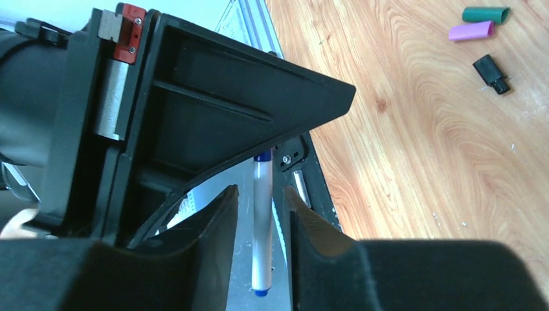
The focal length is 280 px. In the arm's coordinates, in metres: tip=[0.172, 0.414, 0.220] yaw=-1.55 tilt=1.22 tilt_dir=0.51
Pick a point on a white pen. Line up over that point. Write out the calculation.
White pen: pixel (261, 243)
Spot straight below the gripper: (260, 190)
Offset right in the picture ~ 0.004 m
Offset up in the picture ~ -0.027 m
Picture right, in the arm's axes = (cos(yaw), sin(yaw)) = (cos(-1.55), sin(-1.55)) = (0.021, -1.000)
Picture up, in the arm's axes = (-sin(yaw), cos(yaw)) = (1.000, 0.021)
Move = offset right * picture right + offset up * picture up = 0.004 * (0.021, -1.000) + (-0.027) * (1.000, 0.021) = (-0.027, -0.005) m
New position = tip + move = (0.172, 0.414) + (-0.027, -0.005) = (0.145, 0.409) m
Distance to move = sqrt((-0.027)**2 + (-0.005)**2) = 0.027 m
Lined up to begin with (within 0.02 m)? 0.027 >= 0.02, so no
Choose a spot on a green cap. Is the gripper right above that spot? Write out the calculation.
Green cap: pixel (475, 14)
Spot straight below the gripper: (260, 190)
Offset right in the picture ~ 0.055 m
Offset up in the picture ~ 0.145 m
Picture right, in the arm's axes = (cos(yaw), sin(yaw)) = (cos(-1.55), sin(-1.55)) = (0.021, -1.000)
Picture up, in the arm's axes = (-sin(yaw), cos(yaw)) = (1.000, 0.021)
Move = offset right * picture right + offset up * picture up = 0.055 * (0.021, -1.000) + 0.145 * (1.000, 0.021) = (0.146, -0.052) m
New position = tip + move = (0.172, 0.414) + (0.146, -0.052) = (0.318, 0.362) m
Distance to move = sqrt(0.146**2 + (-0.052)**2) = 0.155 m
Lined up (within 0.02 m)? 0.155 >= 0.02, so no
